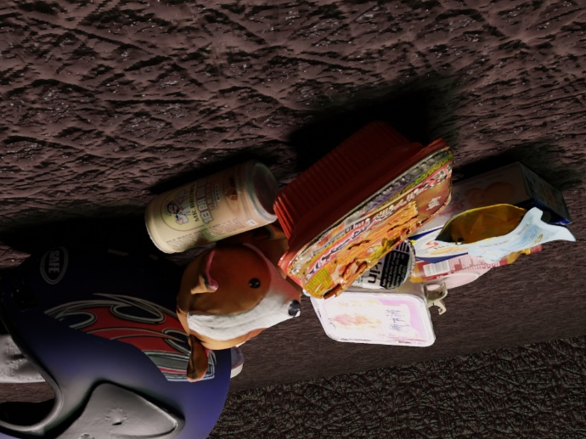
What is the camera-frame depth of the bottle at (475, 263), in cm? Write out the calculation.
Edge pixels: (414, 262), (541, 250)
Real size parallel to the image plane ≈ 17.1 cm
Size in pixels = √((541 - 414)² + (262 - 250)²) = 128 px
Focal length ≈ 780 px
Distance = focal length × real size / size in pixels = 780 × 17.1 / 128 = 104.2 cm
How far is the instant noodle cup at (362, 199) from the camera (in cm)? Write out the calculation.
Edge pixels: (283, 271), (442, 138)
Real size parallel to the image plane ≈ 18.0 cm
Size in pixels = √((442 - 283)² + (271 - 138)²) = 207 px
Distance = focal length × real size / size in pixels = 780 × 18.0 / 207 = 67.8 cm
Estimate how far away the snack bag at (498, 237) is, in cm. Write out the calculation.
Edge pixels: (437, 237), (575, 240)
Real size parallel to the image plane ≈ 15.0 cm
Size in pixels = √((575 - 437)² + (240 - 237)²) = 138 px
Distance = focal length × real size / size in pixels = 780 × 15.0 / 138 = 84.8 cm
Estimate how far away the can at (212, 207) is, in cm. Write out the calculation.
Edge pixels: (146, 230), (278, 185)
Real size parallel to the image plane ≈ 12.6 cm
Size in pixels = √((278 - 146)² + (230 - 185)²) = 139 px
Distance = focal length × real size / size in pixels = 780 × 12.6 / 139 = 70.7 cm
